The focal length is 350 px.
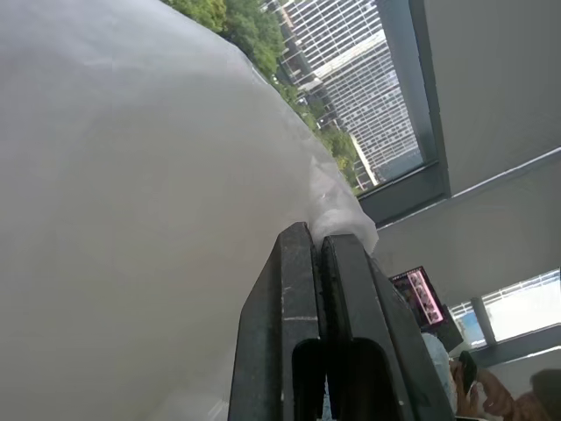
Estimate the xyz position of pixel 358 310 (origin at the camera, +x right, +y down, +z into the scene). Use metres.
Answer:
(0.015, 0.018, 0.063)

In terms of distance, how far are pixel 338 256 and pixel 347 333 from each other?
1.7cm

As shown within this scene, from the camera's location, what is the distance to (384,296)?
6.5cm

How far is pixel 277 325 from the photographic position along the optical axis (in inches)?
2.41

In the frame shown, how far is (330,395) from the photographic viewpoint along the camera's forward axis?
0.066 metres

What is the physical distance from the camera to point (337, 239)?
76 mm

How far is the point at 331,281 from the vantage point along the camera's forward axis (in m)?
0.071

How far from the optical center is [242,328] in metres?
0.061

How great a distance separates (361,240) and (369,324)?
0.028 meters

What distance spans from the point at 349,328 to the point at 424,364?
1.3 centimetres

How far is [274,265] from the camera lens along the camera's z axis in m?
0.070

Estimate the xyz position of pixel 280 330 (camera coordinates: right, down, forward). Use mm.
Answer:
(0, 21, 61)

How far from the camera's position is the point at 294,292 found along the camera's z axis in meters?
0.065

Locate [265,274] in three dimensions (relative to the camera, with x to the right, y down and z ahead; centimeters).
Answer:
(-0.3, 1.3, 6.9)

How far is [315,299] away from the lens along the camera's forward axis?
65 millimetres

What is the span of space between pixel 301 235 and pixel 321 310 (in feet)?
0.061

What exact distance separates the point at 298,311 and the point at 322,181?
0.173ft
